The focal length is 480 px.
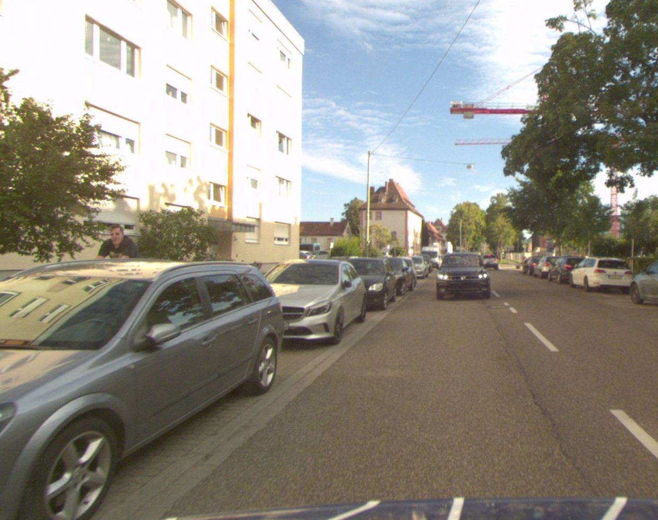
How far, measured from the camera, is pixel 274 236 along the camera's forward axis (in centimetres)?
3041

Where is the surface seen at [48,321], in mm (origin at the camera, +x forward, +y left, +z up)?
(4979, 2293, -534)

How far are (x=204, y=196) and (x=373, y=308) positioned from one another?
42.7 ft

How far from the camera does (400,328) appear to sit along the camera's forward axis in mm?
10851

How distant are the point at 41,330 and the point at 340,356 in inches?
173

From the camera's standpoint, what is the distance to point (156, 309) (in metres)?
4.25

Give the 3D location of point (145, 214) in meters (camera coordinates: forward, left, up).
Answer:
(20.23, 6.32, 1.69)

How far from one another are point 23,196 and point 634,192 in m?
22.3

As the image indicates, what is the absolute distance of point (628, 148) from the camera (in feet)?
45.2

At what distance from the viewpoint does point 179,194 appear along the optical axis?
22115 millimetres

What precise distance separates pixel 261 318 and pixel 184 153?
18111 millimetres

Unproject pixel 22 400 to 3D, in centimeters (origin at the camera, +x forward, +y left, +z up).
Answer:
(321, 159, -77)

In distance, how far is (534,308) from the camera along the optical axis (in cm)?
1383

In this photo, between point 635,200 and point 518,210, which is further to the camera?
point 518,210

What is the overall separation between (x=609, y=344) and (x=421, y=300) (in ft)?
30.1

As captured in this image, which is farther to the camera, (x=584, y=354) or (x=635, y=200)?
(x=635, y=200)

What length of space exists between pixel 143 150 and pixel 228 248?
722cm

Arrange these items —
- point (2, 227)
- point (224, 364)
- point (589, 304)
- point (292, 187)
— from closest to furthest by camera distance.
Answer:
point (224, 364) < point (2, 227) < point (589, 304) < point (292, 187)

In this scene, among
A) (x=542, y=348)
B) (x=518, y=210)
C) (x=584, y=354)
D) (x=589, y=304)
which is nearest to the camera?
(x=584, y=354)

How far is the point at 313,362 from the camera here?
26.0 feet

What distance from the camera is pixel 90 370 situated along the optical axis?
3.57m

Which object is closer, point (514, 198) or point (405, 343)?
point (405, 343)

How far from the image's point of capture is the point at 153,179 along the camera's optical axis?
20.6 m
